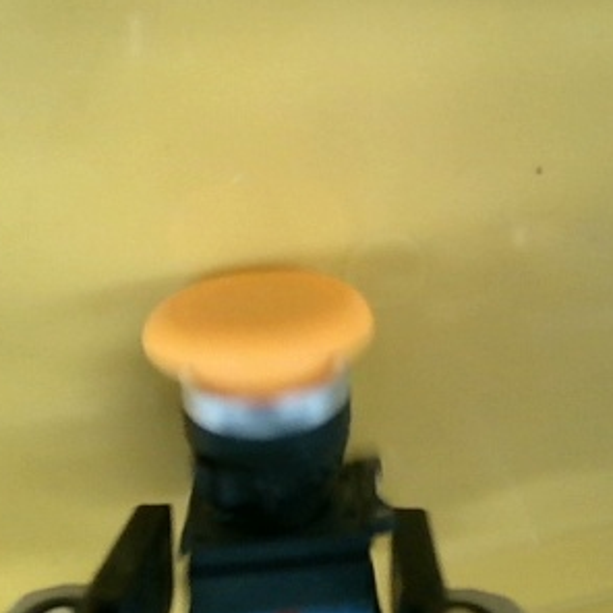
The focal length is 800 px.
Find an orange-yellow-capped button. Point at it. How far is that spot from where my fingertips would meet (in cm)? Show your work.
Where the fingertips would meet: pixel (285, 551), depth ≈ 16.4 cm
Orange-yellow-capped button: pixel (247, 334), depth ≈ 13.9 cm
Forward = object depth - fingertip depth = 13.9 - 16.4 = -2.5 cm
Right of the fingertips ≈ -0.5 cm
Down from the fingertips ≈ -4.7 cm
Straight-line distance = √(forward² + right² + down²) = √((-2.5)² + (-0.5)² + (-4.7)²) = 5.3 cm
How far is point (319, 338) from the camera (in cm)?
13.9
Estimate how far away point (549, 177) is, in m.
0.155
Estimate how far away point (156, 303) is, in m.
0.159
